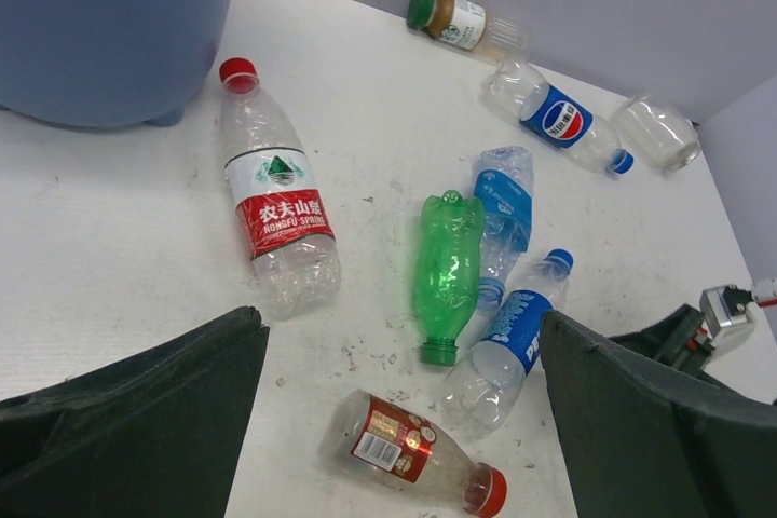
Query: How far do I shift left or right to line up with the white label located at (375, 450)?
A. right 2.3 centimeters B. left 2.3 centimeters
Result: B. left 2.3 centimeters
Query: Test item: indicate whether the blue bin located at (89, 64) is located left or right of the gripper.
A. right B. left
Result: B. left
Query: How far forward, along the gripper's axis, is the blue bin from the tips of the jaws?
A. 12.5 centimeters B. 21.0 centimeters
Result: B. 21.0 centimeters
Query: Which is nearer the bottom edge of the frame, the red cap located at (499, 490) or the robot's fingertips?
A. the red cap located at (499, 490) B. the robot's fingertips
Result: A. the red cap located at (499, 490)
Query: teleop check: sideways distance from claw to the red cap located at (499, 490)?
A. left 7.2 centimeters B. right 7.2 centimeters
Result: B. right 7.2 centimeters
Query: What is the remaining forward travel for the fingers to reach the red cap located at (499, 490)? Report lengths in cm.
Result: 1.4 centimeters
